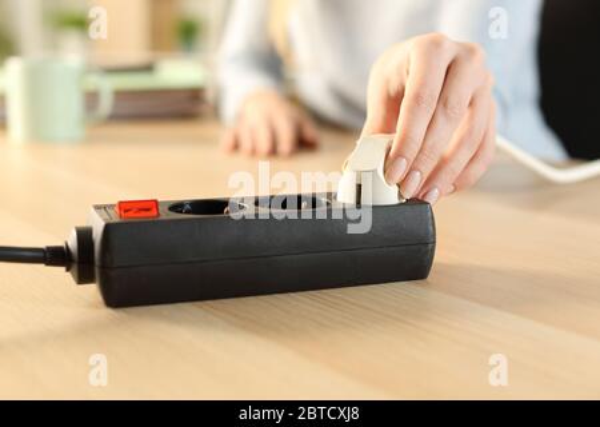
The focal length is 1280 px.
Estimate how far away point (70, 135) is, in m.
1.433
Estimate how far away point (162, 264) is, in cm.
72.0
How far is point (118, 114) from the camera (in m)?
1.652
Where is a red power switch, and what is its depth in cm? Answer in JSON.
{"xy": [138, 208], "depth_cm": 73.1}
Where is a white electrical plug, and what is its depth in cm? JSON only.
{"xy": [368, 174], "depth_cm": 77.4}
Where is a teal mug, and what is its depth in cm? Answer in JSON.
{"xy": [52, 99], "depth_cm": 142.0}
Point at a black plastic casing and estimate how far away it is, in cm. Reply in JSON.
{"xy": [255, 250], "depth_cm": 73.6}
